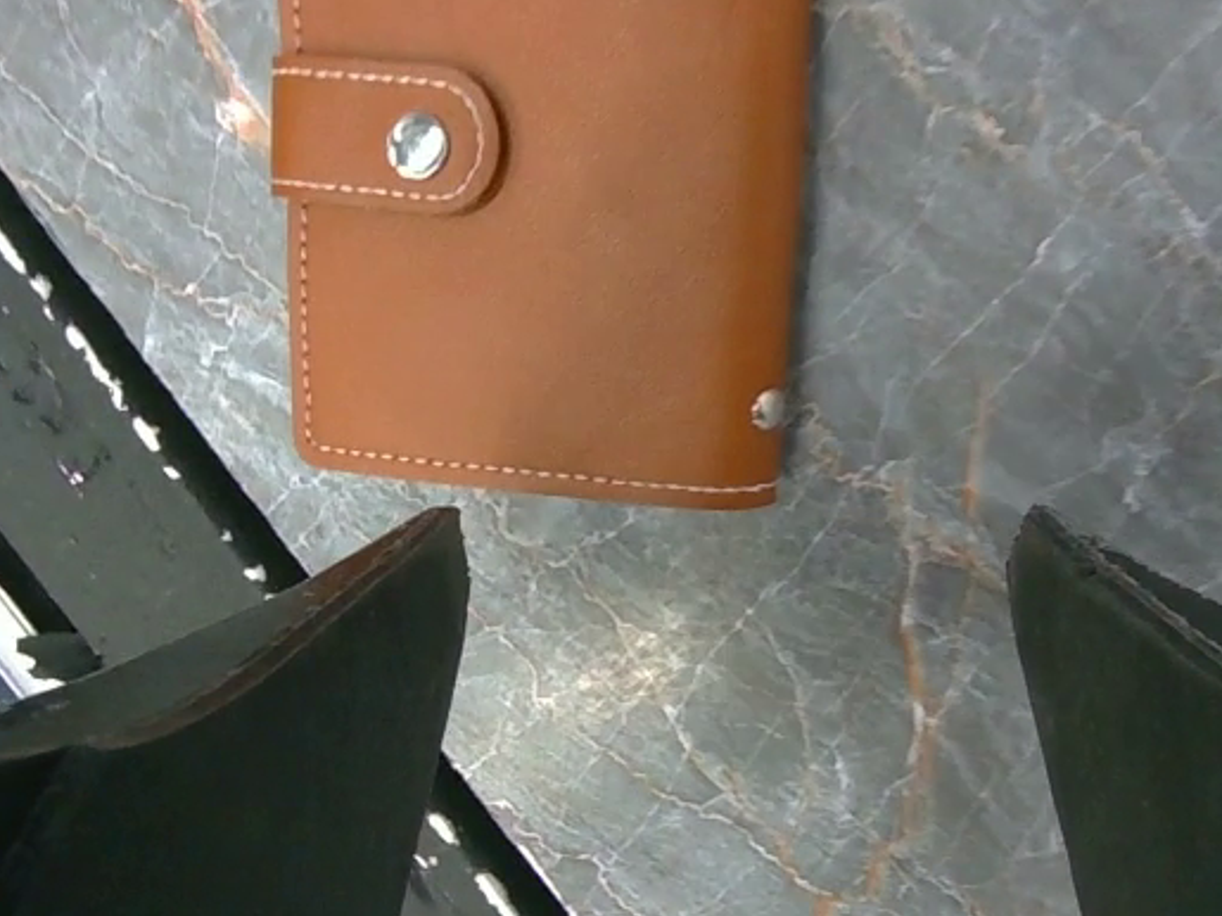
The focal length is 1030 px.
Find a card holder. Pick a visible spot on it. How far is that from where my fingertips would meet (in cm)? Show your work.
Where the fingertips would meet: at (736, 527), depth ≈ 15.0 cm
Card holder: at (539, 74), depth ≈ 15.1 cm
Forward = object depth − fingertip depth = 15.1 − 15.0 = 0.1 cm
Right of the fingertips ≈ -2.9 cm
Down from the fingertips ≈ -6.6 cm
Distance = √(forward² + right² + down²) = √(0.1² + (-2.9)² + (-6.6)²) = 7.2 cm
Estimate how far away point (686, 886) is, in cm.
18.7
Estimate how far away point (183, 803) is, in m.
0.074
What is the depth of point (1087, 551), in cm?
12.2
